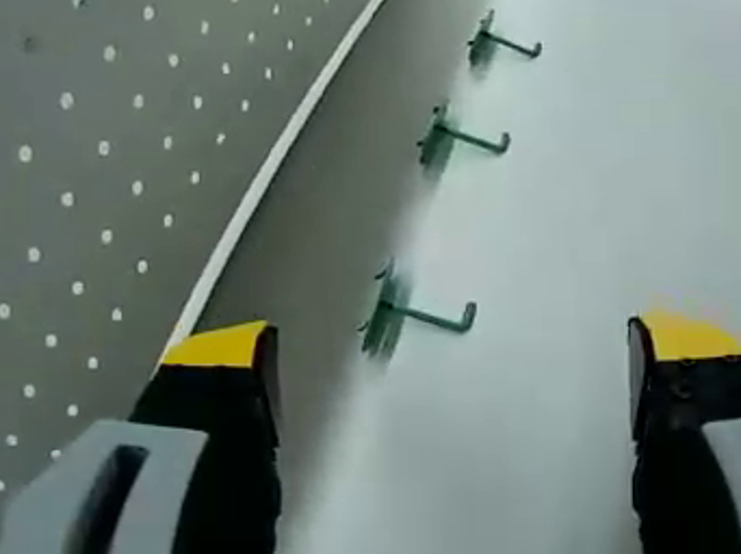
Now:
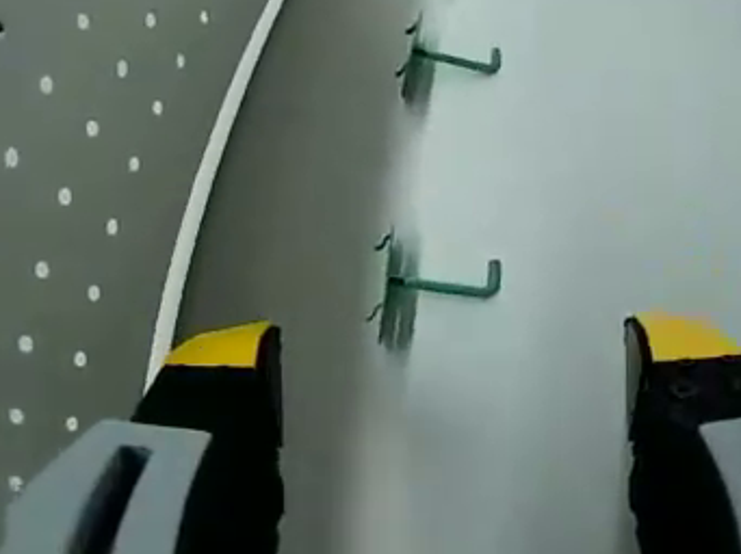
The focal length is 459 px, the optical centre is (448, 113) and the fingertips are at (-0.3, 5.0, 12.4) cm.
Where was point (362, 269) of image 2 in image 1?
[361, 292]
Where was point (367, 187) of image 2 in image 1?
[378, 228]
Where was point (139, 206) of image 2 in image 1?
[167, 252]
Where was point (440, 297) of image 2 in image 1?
[422, 325]
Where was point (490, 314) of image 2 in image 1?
[464, 346]
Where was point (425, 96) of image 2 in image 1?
[440, 166]
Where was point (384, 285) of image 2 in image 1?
[375, 306]
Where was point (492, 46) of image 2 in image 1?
[503, 131]
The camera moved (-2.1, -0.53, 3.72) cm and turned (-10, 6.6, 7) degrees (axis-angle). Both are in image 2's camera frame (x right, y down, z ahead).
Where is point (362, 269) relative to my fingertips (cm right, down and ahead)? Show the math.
In image 1: (361, 292)
Lens distortion: too large to triangulate
Depth by eye ≈ 16.7 cm
Right of the camera ≈ -3.3 cm
Down from the camera ≈ 6.0 cm
From the fingertips = (right, down, depth) - fingertips = (-3.3, 6.0, 16.7) - (-0.3, 5.0, 12.4) = (-3.0, 1.0, 4.3) cm
Between the fingers? no
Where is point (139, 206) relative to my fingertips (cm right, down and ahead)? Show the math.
In image 1: (167, 252)
Lens distortion: too large to triangulate
Depth by eye ≈ 14.6 cm
Right of the camera ≈ -12.0 cm
Down from the camera ≈ 3.6 cm
From the fingertips = (right, down, depth) - fingertips = (-12.0, 3.6, 14.6) - (-0.3, 5.0, 12.4) = (-11.7, -1.4, 2.2) cm
Between the fingers? no
